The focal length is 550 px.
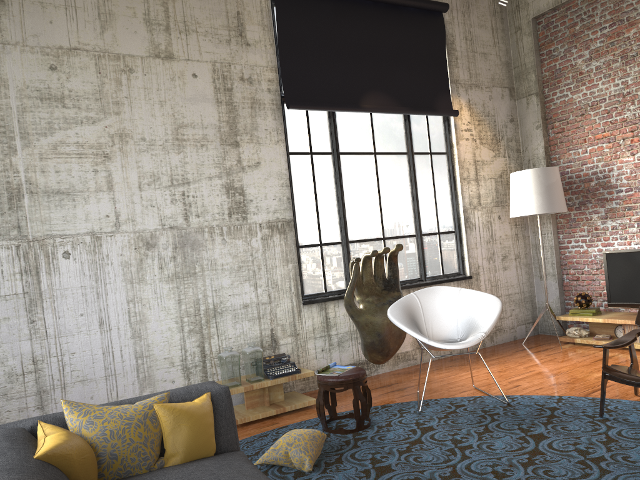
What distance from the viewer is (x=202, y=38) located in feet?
18.2

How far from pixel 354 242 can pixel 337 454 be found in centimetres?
293

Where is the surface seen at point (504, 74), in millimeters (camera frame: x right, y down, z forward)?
(2580, -2576, 7765)

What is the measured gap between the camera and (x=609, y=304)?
668 centimetres

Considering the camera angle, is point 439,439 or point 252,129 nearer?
point 439,439

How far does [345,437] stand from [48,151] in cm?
350

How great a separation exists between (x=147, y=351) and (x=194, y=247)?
108 cm

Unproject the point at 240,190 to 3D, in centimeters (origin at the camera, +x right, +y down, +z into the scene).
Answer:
(-81, -69, 569)

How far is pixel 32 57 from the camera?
4775 mm

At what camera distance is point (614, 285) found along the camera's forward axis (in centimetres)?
661

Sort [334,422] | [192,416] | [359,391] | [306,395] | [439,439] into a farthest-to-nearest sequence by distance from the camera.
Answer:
1. [306,395]
2. [334,422]
3. [359,391]
4. [439,439]
5. [192,416]

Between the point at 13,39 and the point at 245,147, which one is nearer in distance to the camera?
the point at 13,39

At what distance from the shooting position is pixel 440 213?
283 inches

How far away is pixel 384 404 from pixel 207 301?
197 centimetres

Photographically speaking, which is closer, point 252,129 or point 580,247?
point 252,129

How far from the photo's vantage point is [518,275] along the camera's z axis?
25.3ft

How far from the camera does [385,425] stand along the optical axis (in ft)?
15.1

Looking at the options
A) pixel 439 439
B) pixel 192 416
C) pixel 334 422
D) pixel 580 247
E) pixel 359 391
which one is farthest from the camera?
pixel 580 247

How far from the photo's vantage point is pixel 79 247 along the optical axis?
16.1 feet

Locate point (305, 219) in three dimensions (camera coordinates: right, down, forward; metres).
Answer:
(-0.16, -0.43, 6.18)

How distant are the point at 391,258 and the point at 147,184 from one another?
2620 mm

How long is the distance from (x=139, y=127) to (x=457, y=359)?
4490 millimetres

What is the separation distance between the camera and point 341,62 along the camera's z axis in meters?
6.37
